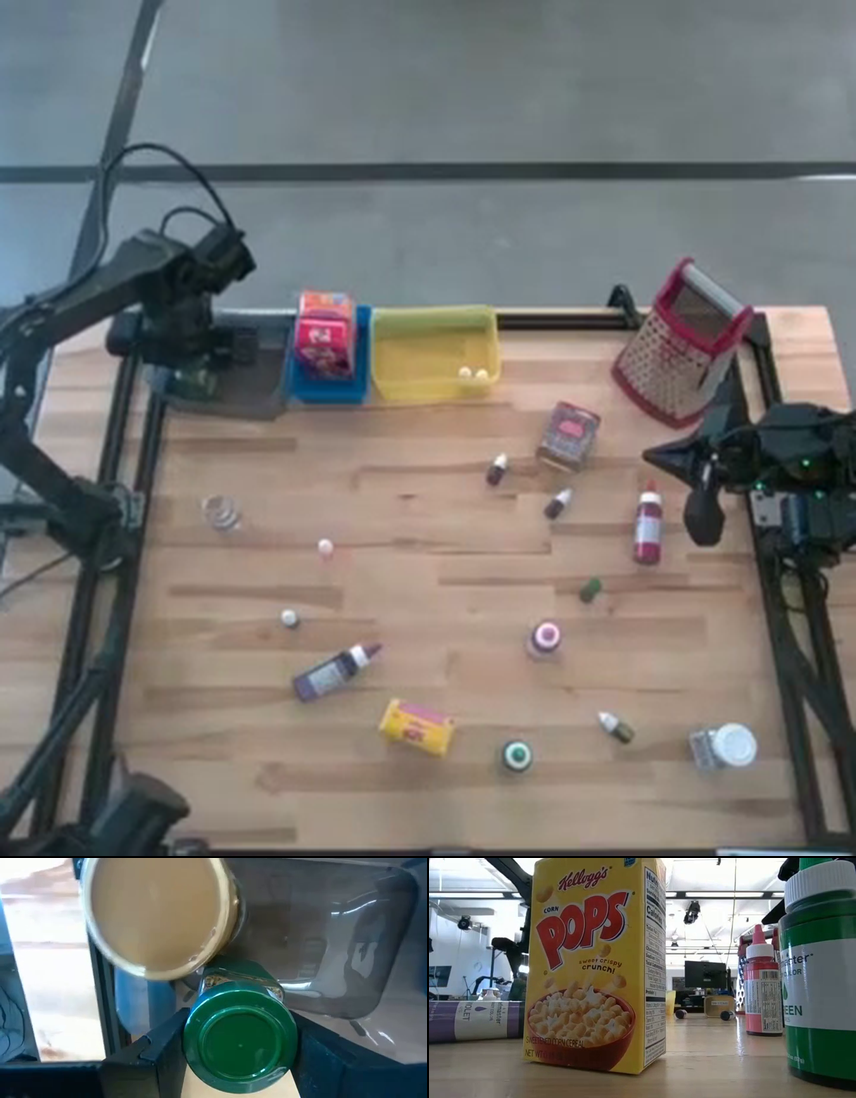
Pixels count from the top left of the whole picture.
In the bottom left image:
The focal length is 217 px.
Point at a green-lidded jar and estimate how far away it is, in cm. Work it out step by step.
Position in the image: (240, 1034)
Edge pixels: (191, 1010), (296, 1047)
Span in pixels = √((296 - 191)² + (1047 - 1010)²) = 111 px
Actual span ≈ 4.1 cm
Distance from the camera = focal length × actual span / span in pixels = 217 × 4.1 / 111 = 8.0 cm
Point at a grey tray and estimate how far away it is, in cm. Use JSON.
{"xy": [320, 945], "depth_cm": 17.9}
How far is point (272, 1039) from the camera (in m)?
0.078
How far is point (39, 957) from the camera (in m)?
0.245
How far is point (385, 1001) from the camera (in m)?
0.180
